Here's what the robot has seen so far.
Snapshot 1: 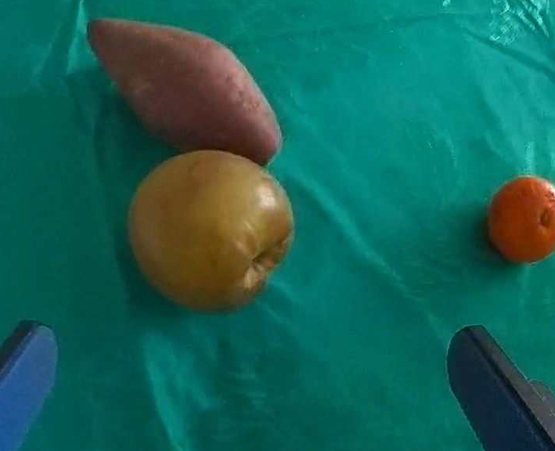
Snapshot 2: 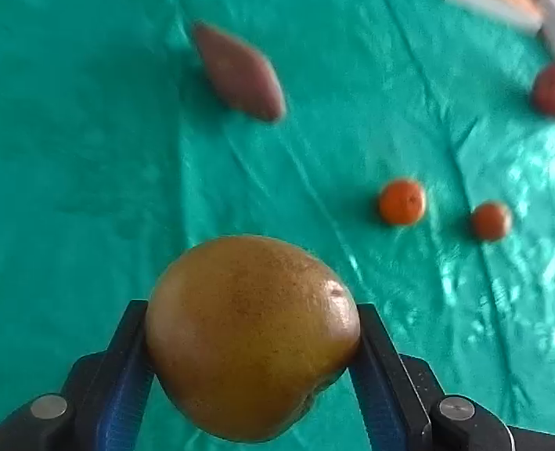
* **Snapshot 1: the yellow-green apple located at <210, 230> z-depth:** 124 mm.
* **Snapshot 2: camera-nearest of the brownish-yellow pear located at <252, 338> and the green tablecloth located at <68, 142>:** The brownish-yellow pear.
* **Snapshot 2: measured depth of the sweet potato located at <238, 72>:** 289 mm.
